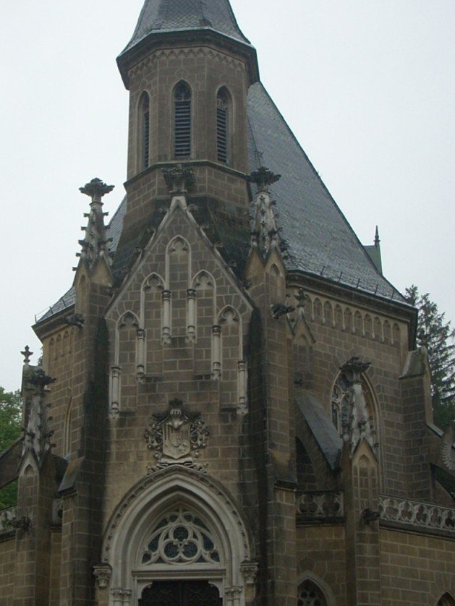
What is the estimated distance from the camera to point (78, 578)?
83.8 feet

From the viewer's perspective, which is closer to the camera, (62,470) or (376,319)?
(62,470)

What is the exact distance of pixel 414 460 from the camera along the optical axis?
34901 millimetres

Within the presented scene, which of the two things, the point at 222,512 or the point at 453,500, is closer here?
the point at 222,512

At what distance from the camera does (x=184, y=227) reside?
28.9 meters

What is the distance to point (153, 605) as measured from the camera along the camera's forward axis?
1029 inches

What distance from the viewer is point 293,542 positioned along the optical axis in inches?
1012

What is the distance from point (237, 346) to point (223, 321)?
2.48 ft

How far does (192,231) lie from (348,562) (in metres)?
8.69

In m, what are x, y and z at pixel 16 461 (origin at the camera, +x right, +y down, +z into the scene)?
(-6.22, 4.69, 34.72)

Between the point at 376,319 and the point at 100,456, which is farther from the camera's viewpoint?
the point at 376,319

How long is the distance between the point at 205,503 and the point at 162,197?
8854 millimetres

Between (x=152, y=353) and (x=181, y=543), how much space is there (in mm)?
4496

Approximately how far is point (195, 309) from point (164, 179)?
4552mm

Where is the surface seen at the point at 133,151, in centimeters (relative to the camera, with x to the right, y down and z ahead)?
(-264, -423, 3342)

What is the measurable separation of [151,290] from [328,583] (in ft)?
26.5

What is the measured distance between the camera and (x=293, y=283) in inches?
1358

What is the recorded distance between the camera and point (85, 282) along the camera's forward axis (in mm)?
28644

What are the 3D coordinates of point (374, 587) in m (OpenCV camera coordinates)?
(3.33, 6.44, 26.71)

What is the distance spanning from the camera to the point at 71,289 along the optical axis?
126 feet

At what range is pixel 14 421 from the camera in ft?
148
